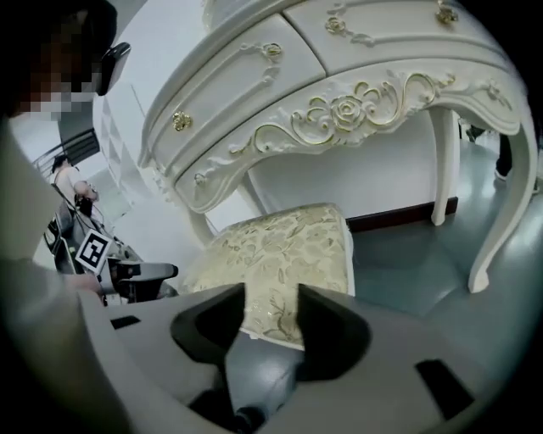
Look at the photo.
[request] depth of the dressing table @ x=339, y=111
Use m. Leave out the unit.
[reply] 0.111
[request] Can you tell me which is farther away, the spot at x=240, y=109 or the spot at x=175, y=164?
[reply] spot at x=175, y=164
[request] Which is farther from the spot the photo was taken from, the spot at x=190, y=148 or the spot at x=321, y=141?
[reply] spot at x=190, y=148
[request] Any idea how far the dressing table @ x=339, y=111 is from the spot at x=349, y=195? Use m. Leave out the unit.
[reply] 0.601
[request] Is the spot at x=218, y=141 more in the foreground than the spot at x=176, y=198? Write 1 for yes and 0 for no.
[reply] 1
[request] How far into the scene is the spot at x=349, y=195, counting from the camera? Use m. Leave out the unit.
[reply] 0.610
